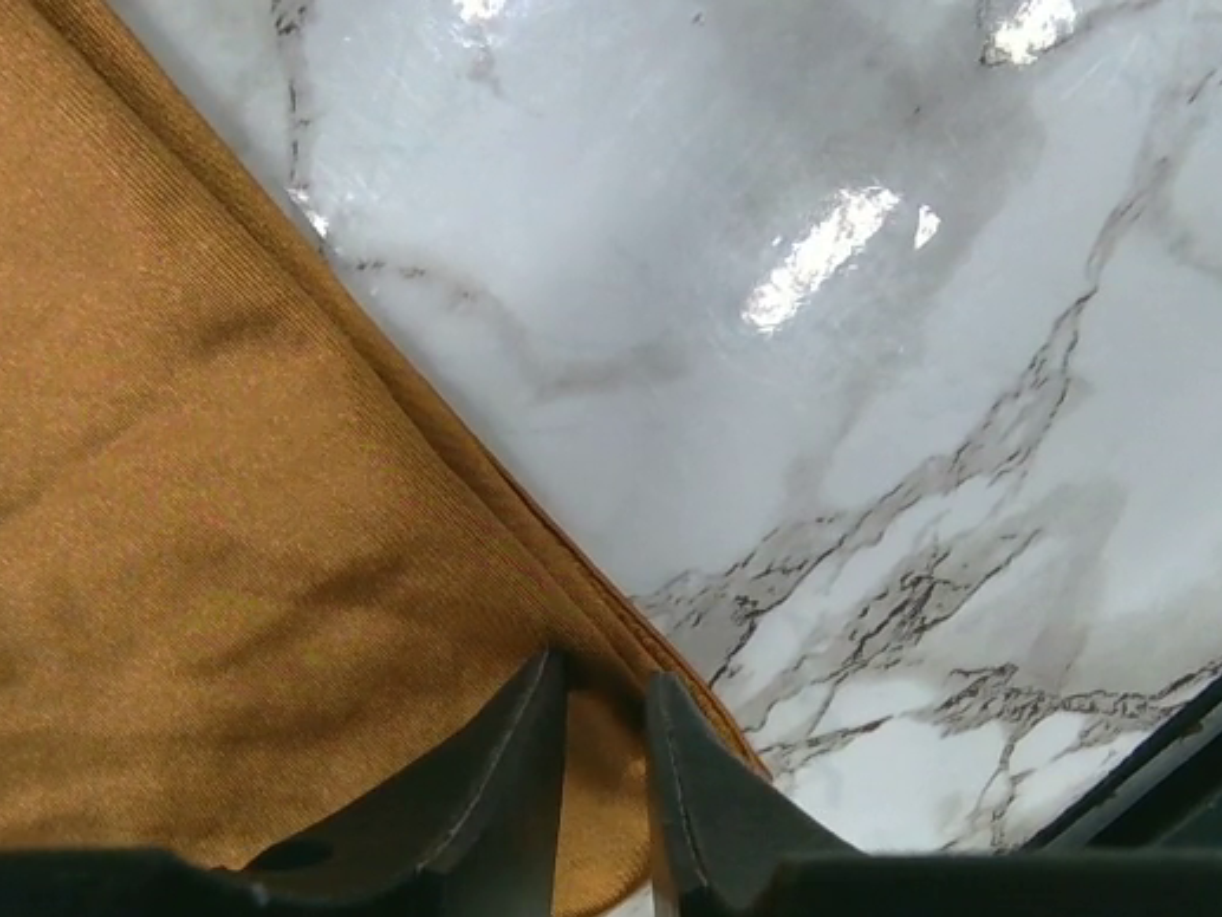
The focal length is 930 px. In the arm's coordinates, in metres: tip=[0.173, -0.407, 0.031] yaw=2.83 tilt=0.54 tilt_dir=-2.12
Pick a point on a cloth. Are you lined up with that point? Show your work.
Cloth: pixel (209, 568)
Where the gripper would land: (592, 668)
Offset right in the image ≈ -0.059 m
Offset up in the image ≈ 0.021 m
Image right, in the arm's axes = (cos(yaw), sin(yaw)) = (cos(2.83), sin(2.83)) = (-0.952, 0.307)
Image up, in the arm's axes = (-sin(yaw), cos(yaw)) = (-0.307, -0.952)
Move = offset right × image right + offset up × image up = -0.059 × (-0.952, 0.307) + 0.021 × (-0.307, -0.952) = (0.050, -0.038) m
Goal = tip + move = (0.173, -0.407) + (0.050, -0.038) = (0.223, -0.445) m
Distance to move = √(0.050² + (-0.038)²) = 0.063 m
Lined up (within 0.02 m)? 0.063 ≥ 0.02, so no
